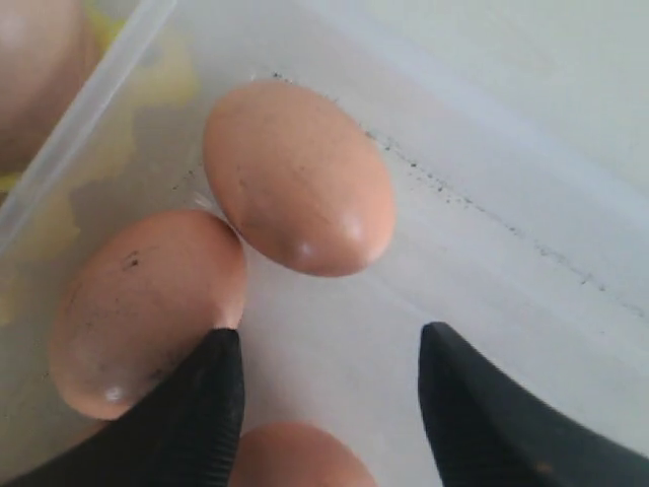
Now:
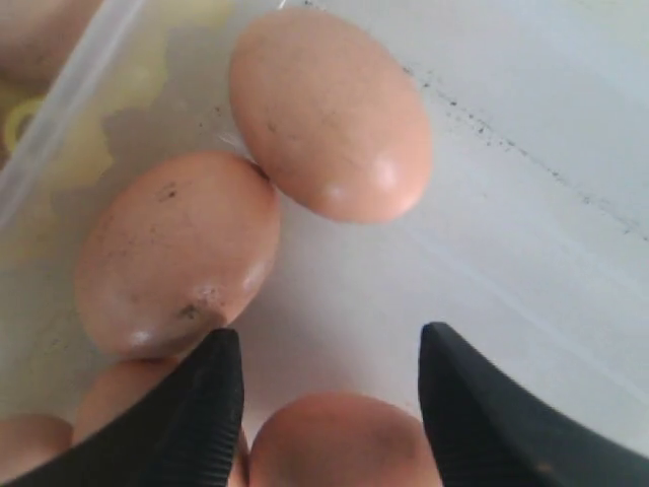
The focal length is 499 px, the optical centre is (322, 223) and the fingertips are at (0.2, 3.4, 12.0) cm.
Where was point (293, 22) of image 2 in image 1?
[264, 92]
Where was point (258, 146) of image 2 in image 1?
[229, 203]
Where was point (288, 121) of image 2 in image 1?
[260, 177]
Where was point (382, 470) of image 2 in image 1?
out of view
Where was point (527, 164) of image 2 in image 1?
[485, 220]
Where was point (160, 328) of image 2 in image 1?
[132, 389]
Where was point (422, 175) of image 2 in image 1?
[388, 228]
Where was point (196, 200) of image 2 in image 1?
[170, 257]
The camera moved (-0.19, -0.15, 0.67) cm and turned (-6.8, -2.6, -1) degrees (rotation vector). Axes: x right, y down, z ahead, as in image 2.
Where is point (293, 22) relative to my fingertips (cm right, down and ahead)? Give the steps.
Match in image 1: (264, 92)
Lens distortion: small
Without the rotation = (264, 92) rotated by (6.8, 2.6, 1) degrees = (288, 26)
Parallax in x = 288 - 293 = -5 px, too small to triangulate
Depth by eye ≈ 11.1 cm
Right of the camera = (x - centre x) · depth / focal length = (293 - 322) · 11.1 / 499 = -0.6 cm
Down from the camera = (y - centre y) · depth / focal length = (22 - 223) · 11.1 / 499 = -4.5 cm
Offset = (right, down, depth) - fingertips = (-0.6, -4.5, 11.1) - (0.2, 3.4, 12.0) = (-0.8, -7.9, -0.9) cm
Between the fingers? no
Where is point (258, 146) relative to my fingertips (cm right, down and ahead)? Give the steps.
Match in image 1: (229, 203)
Lens distortion: small
Without the rotation = (229, 203) rotated by (6.8, 2.6, 1) degrees = (252, 142)
Parallax in x = 252 - 258 = -6 px, too small to triangulate
Depth by eye ≈ 11.7 cm
Right of the camera = (x - centre x) · depth / focal length = (258 - 322) · 11.7 / 499 = -1.5 cm
Down from the camera = (y - centre y) · depth / focal length = (146 - 223) · 11.7 / 499 = -1.8 cm
Offset = (right, down, depth) - fingertips = (-1.5, -1.8, 11.7) - (0.2, 3.4, 12.0) = (-1.7, -5.2, -0.3) cm
Between the fingers? no
